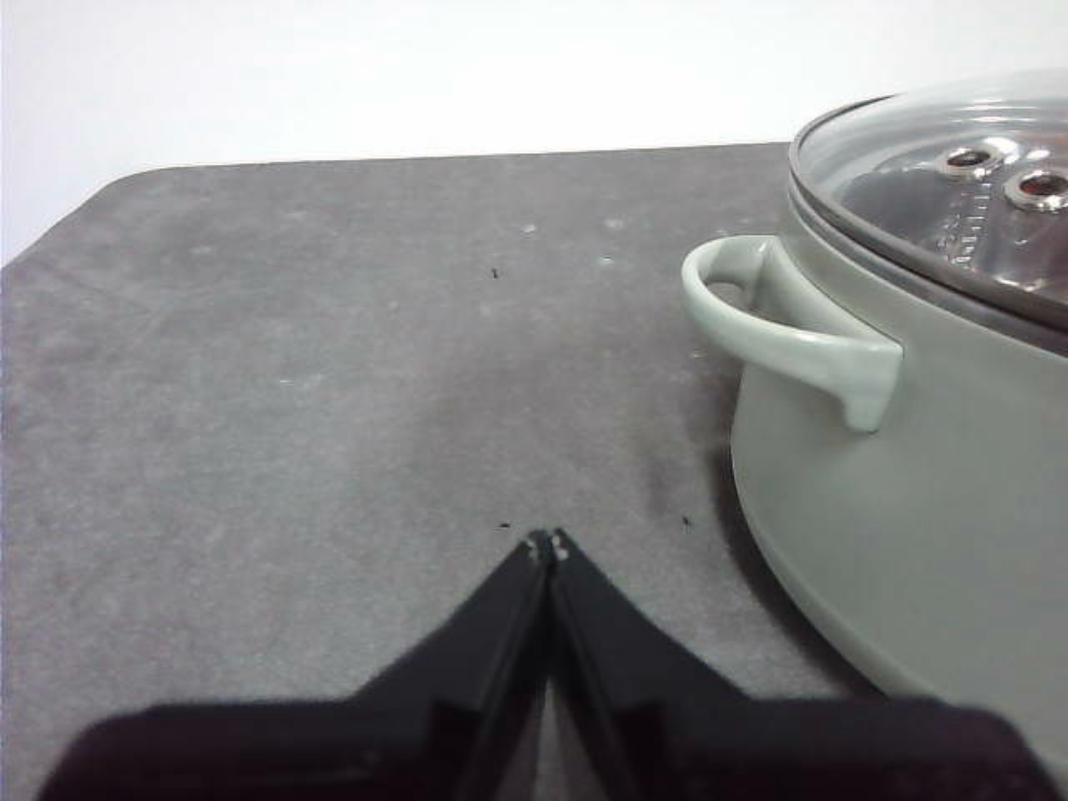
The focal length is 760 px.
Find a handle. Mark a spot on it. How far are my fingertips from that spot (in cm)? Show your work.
Where the fingertips would meet: at (546, 554), depth ≈ 13.3 cm
Handle: at (843, 357), depth ≈ 17.8 cm
Forward = object depth − fingertip depth = 17.8 − 13.3 = 4.5 cm
Right of the fingertips ≈ 6.9 cm
Down from the fingertips ≈ -3.7 cm
Straight-line distance = √(forward² + right² + down²) = √(4.5² + 6.9² + (-3.7)²) = 9.0 cm
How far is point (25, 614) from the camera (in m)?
0.272
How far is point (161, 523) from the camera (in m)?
0.310
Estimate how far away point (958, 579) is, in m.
0.183
